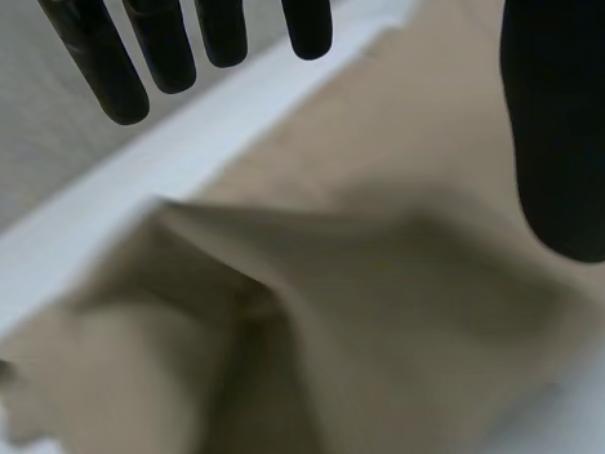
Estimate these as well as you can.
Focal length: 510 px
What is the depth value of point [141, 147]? Roughly 27.4 in from the viewpoint.
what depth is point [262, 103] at Roughly 23.2 in from the viewpoint.
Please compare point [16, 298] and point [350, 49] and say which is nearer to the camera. That's point [16, 298].
